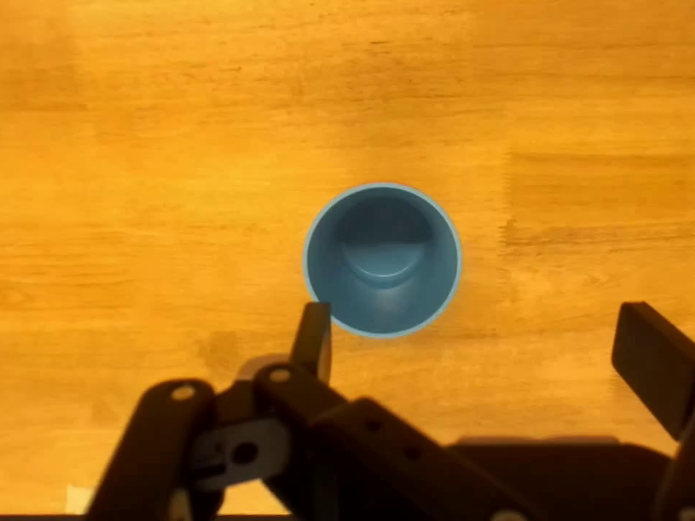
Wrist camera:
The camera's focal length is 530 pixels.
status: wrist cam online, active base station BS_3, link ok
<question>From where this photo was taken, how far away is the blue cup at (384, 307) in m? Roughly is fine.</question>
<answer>0.33 m.</answer>
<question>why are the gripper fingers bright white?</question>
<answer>They aren't white, they're black or very dark.</answer>
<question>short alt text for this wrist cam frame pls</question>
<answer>A robot gripper hovers over a wooden surface with a single round blue cup on it.</answer>
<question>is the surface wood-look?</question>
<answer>Yes, it has a wood grain.</answer>
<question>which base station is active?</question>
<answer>BS_3</answer>
